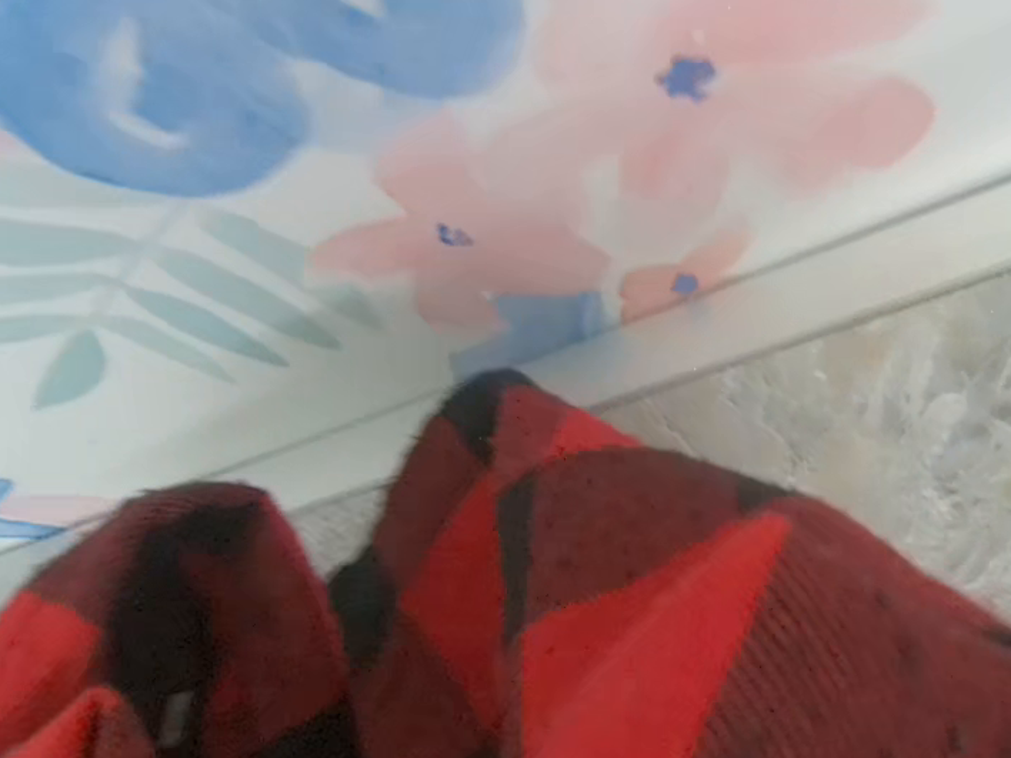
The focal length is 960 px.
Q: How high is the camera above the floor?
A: The camera is 215 mm above the floor.
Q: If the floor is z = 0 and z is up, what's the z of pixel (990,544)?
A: Measured up from the floor, pixel (990,544) is at 0 mm.
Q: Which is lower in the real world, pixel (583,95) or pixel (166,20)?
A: Of pixel (583,95) and pixel (166,20), pixel (583,95) is lower.
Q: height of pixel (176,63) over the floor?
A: Measured up from the floor, pixel (176,63) is at 113 mm.
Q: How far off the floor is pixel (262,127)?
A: Pixel (262,127) is 92 mm above the floor.
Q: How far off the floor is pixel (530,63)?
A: Relative to the floor, the height of pixel (530,63) is 78 mm.
